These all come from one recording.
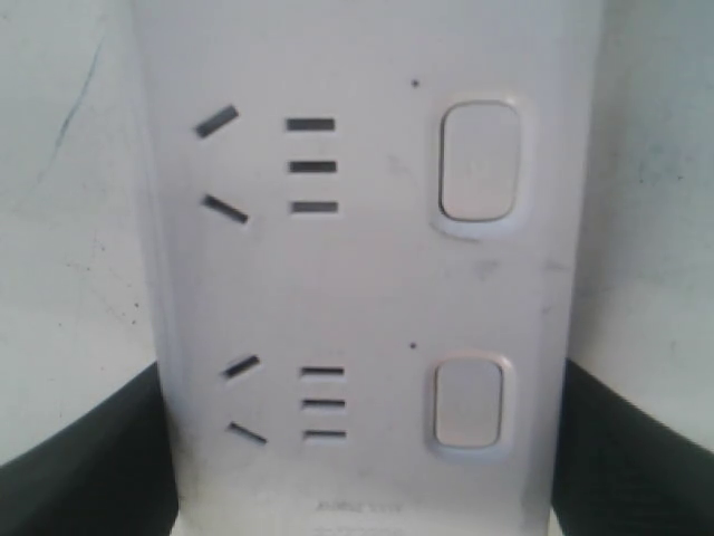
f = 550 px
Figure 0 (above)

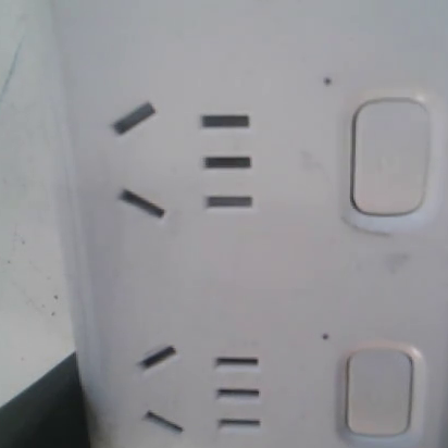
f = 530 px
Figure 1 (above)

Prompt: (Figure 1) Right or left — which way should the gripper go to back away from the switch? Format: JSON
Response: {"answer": "left"}

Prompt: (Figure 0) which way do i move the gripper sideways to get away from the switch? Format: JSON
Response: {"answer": "left"}

